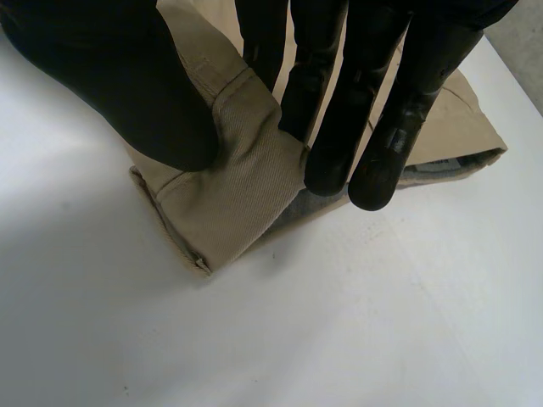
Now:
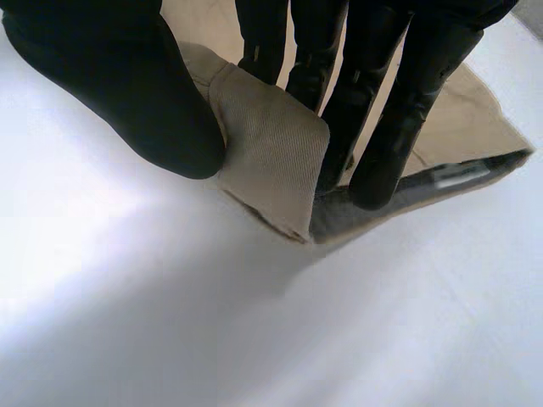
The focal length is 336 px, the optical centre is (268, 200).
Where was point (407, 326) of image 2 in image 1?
[370, 316]
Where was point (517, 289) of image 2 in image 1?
[477, 285]
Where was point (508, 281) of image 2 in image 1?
[470, 275]
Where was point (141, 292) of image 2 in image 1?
[37, 245]
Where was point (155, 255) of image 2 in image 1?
[66, 200]
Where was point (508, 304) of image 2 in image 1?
[469, 300]
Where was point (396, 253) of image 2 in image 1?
[364, 233]
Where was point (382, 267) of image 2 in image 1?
[347, 247]
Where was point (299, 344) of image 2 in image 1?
[245, 329]
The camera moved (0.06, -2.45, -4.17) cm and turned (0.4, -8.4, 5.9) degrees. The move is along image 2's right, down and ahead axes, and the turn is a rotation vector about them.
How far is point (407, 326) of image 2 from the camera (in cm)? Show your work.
Match in image 1: (370, 316)
Lens distortion: small
With the camera's turn undone = (370, 316) rotated by (-0.4, 8.4, -5.9) degrees = (440, 311)
Disparity in x = 440 - 407 = 33 px
Pixels from centre = 440 - 268 = 172 px
Depth = (focal length × move right - pixels from centre × move ahead) / disparity = (336 × 0.06 - 172 × (-4.17)) / 33 = (20.16 - (-717.24)) / 33 = 737.4 / 33 = 22.3 cm
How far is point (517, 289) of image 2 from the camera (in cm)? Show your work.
Match in image 1: (477, 285)
Lens distortion: small
With the camera's turn undone = (477, 285) rotated by (-0.4, 8.4, -5.9) degrees = (562, 270)
Disparity in x = 562 - 517 = 45 px
Pixels from centre = 562 - 268 = 294 px
Depth = (focal length × move right - pixels from centre × move ahead) / disparity = (336 × 0.06 - 294 × (-4.17)) / 45 = (20.16 - (-1225.98)) / 45 = 1246.14 / 45 = 27.7 cm
